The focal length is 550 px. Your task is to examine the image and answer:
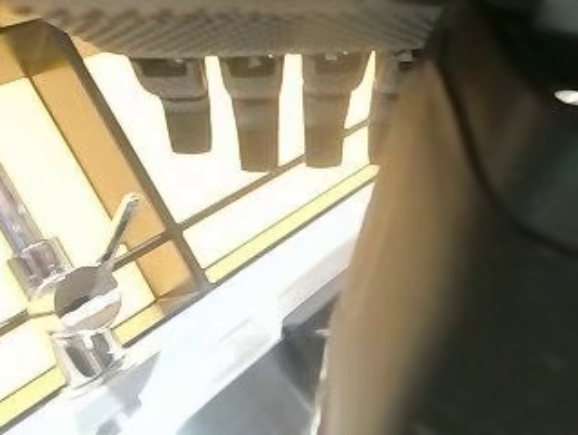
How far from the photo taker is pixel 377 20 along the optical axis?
0.07 metres

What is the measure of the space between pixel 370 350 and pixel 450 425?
0.039 ft

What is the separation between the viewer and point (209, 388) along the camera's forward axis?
0.40m

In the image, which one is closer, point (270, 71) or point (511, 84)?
point (511, 84)

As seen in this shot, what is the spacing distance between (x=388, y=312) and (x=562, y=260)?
2.0cm

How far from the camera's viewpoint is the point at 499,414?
0.06 m

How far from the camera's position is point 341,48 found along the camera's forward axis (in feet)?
0.25

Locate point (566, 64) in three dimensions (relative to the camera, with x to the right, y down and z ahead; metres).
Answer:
(0.025, -0.014, 0.048)

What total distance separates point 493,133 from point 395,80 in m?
0.06

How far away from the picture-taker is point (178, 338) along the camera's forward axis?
1.312ft

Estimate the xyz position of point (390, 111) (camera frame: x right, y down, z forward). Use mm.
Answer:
(20, -21, 108)

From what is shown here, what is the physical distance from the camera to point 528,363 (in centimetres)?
5.7

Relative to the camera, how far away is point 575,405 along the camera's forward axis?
5.9 cm

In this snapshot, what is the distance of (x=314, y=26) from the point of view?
0.07 metres

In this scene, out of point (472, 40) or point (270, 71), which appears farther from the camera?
point (270, 71)

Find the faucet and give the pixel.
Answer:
(33, 229)

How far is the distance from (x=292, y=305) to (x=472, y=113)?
1.264 ft
